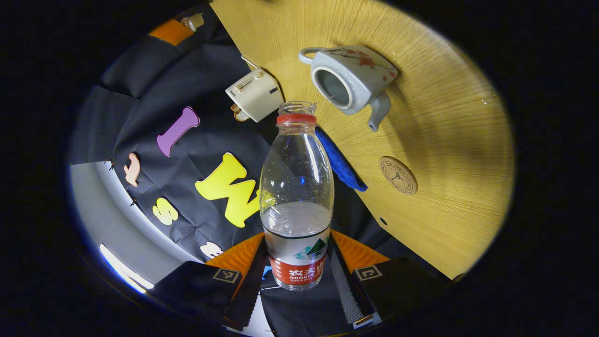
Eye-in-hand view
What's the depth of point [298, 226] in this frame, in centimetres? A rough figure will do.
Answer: Around 9 centimetres
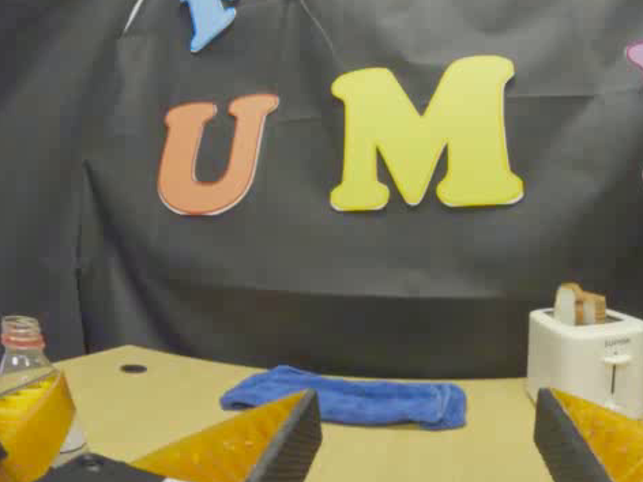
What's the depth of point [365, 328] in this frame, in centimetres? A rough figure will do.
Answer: Around 76 centimetres
